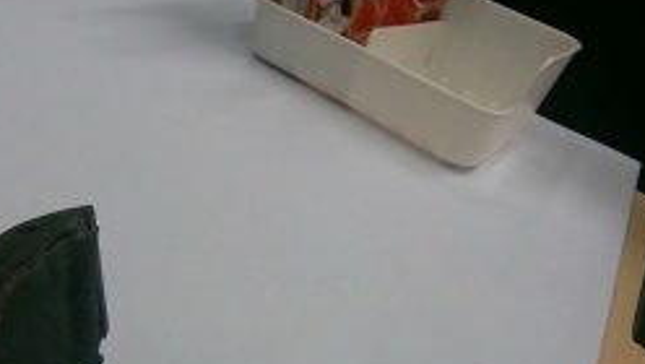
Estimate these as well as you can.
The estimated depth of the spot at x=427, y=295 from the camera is 11.0 in.
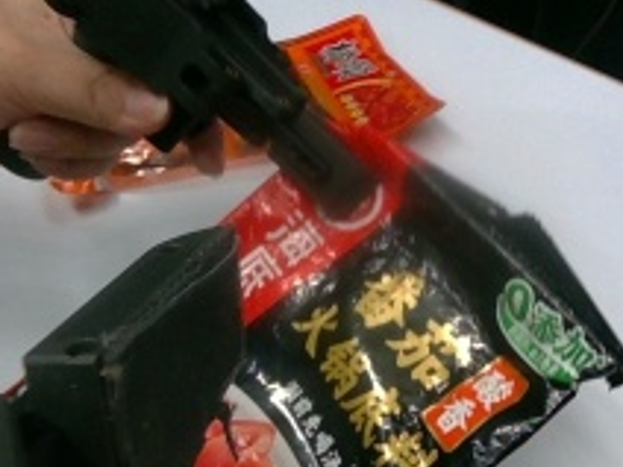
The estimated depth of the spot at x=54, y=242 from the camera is 15.2 in.
